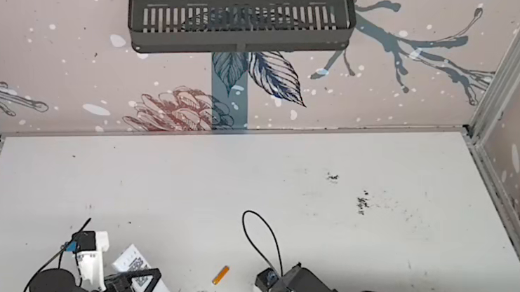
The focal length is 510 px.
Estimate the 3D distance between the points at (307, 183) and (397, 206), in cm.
19.9
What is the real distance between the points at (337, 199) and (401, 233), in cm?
14.8
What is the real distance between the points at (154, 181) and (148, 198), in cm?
5.8
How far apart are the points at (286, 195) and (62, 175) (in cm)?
51.9
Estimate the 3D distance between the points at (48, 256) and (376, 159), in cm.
83.7
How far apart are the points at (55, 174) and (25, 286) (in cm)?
60.2
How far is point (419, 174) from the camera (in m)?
1.158
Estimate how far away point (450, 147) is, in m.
1.220
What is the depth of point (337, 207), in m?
1.107
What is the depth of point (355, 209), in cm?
110.2
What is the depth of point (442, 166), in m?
1.183
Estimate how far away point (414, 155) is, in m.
1.196
